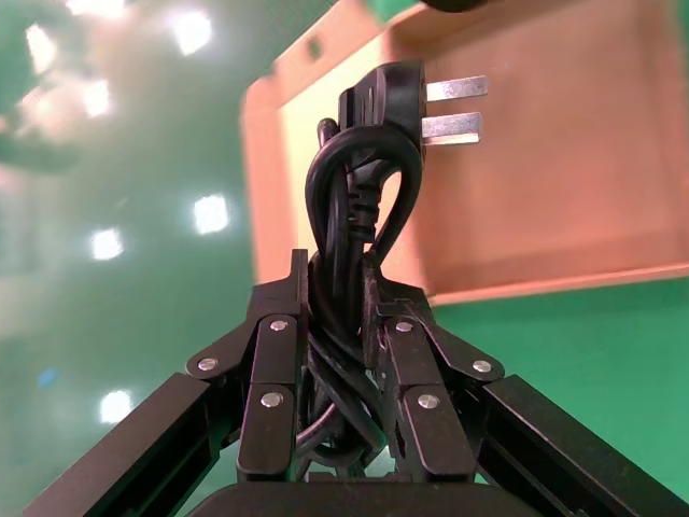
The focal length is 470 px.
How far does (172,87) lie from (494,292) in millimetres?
461

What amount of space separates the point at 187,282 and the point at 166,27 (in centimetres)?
32.6

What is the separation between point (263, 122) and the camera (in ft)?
1.664

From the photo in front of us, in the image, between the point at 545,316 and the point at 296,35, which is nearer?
the point at 545,316

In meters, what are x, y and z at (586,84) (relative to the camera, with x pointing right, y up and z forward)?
(0.177, 0.128, 0.358)

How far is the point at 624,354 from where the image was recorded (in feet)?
1.149

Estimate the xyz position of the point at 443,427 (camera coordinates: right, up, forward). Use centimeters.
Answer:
(1.9, -3.3, 9.2)

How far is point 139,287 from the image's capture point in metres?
0.619

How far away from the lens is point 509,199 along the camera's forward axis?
1.267ft

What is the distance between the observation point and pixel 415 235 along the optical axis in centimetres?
39.3

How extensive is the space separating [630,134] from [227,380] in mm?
349

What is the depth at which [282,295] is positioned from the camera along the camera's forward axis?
0.452 ft

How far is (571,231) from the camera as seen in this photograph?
364mm

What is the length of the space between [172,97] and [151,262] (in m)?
0.215

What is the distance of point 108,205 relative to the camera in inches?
25.66

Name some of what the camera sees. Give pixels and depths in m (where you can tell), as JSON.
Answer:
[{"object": "plug", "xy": [388, 102]}, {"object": "box", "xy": [540, 162], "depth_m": 0.373}]

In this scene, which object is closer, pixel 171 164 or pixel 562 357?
pixel 562 357
